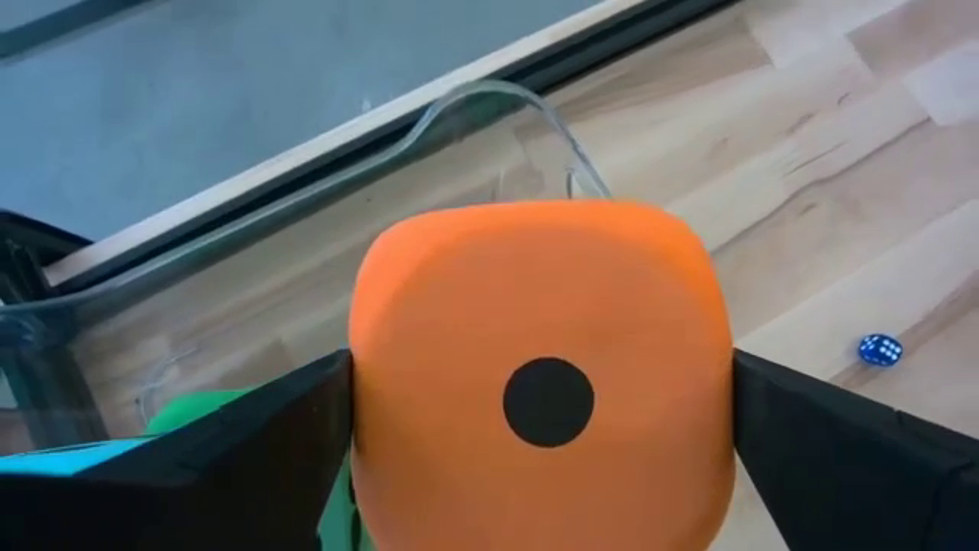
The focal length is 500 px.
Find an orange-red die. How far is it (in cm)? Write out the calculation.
Location: (534, 400)
Edge pixels: (356, 379), (730, 374)
Size in pixels = √((730 − 356)² + (379 − 374)²) = 374 px
True size ≈ 7.3 cm
Depth = focal length × true size ÷ size in pixels = 500 × 7.3 ÷ 374 = 9.8 cm
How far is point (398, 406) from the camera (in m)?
0.095
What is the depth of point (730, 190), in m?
0.299
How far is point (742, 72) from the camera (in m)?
0.315
